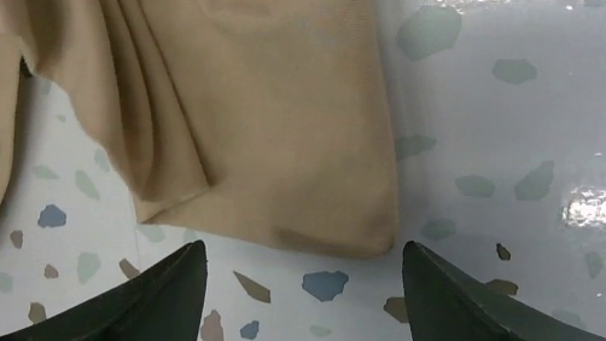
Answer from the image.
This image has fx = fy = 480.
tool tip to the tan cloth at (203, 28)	0.087 meters.
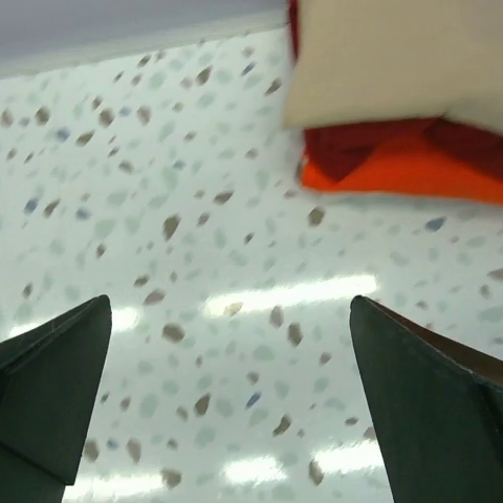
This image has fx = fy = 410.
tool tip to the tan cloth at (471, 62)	0.251 meters.
